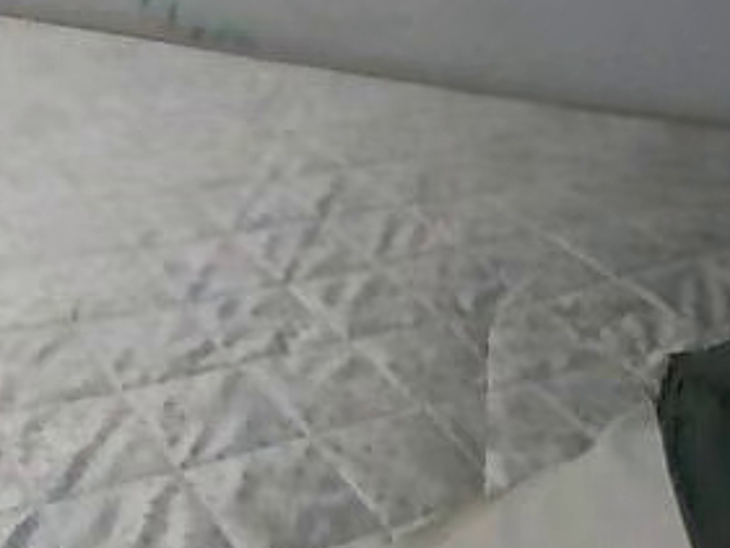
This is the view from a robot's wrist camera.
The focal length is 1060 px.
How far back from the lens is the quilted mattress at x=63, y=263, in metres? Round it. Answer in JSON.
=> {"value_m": 0.88}
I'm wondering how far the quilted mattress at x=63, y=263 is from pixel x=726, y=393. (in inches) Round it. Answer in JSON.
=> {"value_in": 33}
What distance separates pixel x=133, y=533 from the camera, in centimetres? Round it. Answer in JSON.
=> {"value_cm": 62}
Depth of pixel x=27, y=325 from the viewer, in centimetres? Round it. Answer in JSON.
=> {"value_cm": 79}
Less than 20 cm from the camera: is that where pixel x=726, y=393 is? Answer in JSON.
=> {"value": true}
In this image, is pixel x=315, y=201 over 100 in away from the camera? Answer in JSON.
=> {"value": false}
